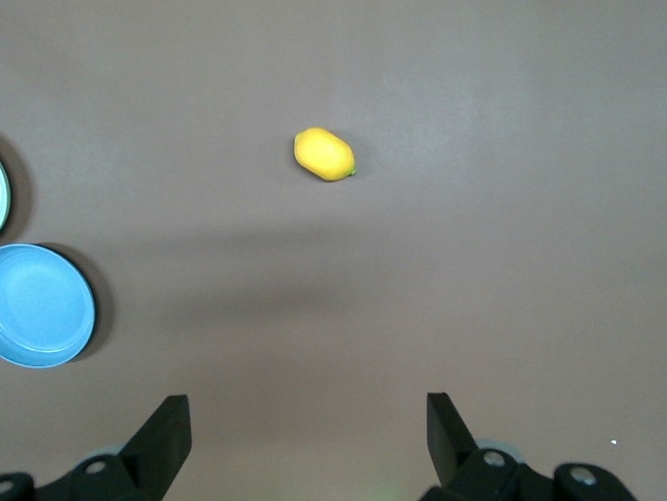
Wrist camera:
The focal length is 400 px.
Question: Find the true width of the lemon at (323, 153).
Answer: Looks like 0.058 m.

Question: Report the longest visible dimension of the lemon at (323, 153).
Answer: 0.093 m, roughly.

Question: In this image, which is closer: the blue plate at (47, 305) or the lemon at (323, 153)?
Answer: The lemon, by the look of it.

